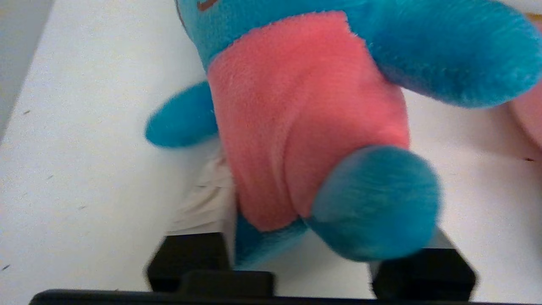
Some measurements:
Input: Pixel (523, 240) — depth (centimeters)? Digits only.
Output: 15.3
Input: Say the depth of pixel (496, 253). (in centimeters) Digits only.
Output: 15.0
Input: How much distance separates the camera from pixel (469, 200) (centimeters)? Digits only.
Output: 16.0
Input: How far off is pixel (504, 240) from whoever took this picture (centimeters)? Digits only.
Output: 15.3
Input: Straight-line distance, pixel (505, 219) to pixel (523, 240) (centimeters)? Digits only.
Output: 1.3
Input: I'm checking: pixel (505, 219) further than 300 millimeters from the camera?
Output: No.
